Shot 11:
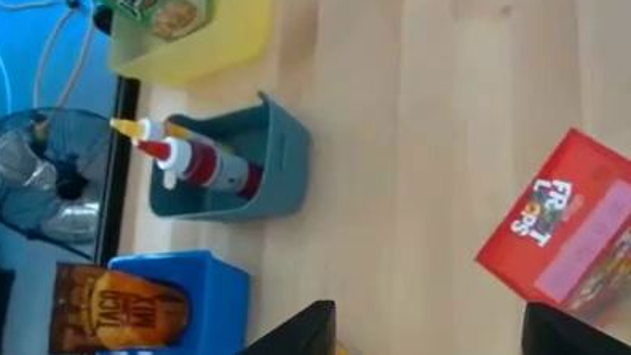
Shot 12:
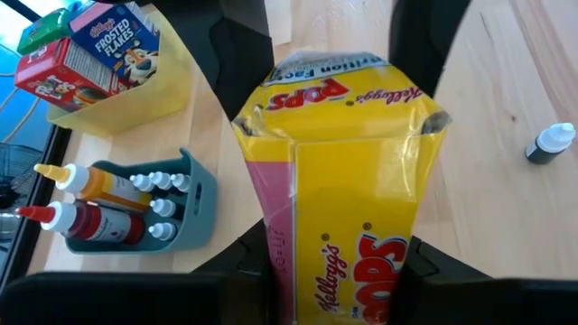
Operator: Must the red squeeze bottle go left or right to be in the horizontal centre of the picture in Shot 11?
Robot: Right.
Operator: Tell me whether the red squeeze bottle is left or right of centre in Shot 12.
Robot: Left.
